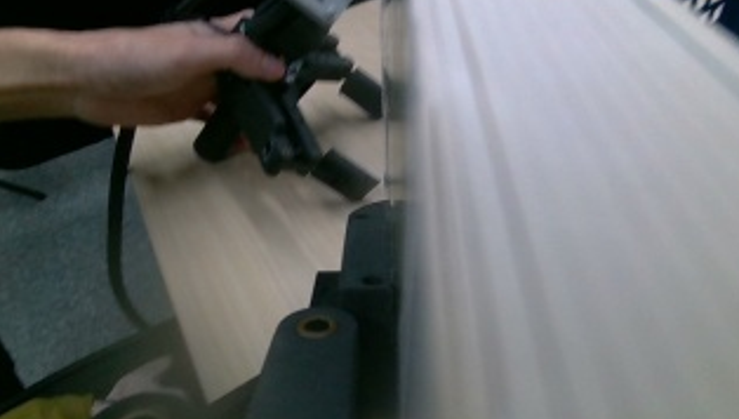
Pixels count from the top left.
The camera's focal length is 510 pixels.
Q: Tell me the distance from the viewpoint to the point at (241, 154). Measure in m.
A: 0.398
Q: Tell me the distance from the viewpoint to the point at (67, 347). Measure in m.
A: 1.233
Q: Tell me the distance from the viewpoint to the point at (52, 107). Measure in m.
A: 0.322
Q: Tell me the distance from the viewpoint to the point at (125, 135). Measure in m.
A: 0.402
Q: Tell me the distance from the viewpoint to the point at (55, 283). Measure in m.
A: 1.396
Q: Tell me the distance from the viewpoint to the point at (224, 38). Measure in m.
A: 0.294
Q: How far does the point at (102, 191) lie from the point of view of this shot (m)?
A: 1.680
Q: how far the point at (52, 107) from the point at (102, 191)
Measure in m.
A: 1.515
